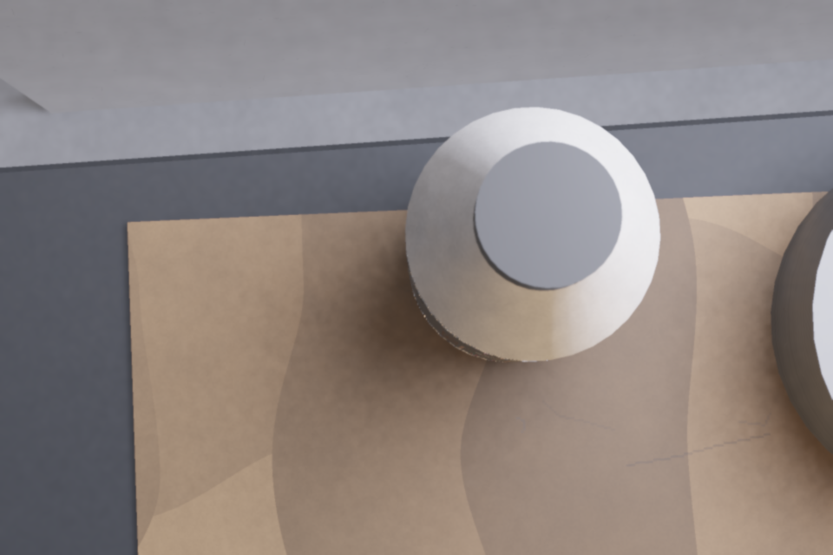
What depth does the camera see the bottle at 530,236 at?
Roughly 30.1 centimetres from the viewpoint.
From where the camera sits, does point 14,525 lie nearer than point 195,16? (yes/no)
Yes
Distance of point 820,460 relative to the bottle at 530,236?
They're about 18.3 centimetres apart.
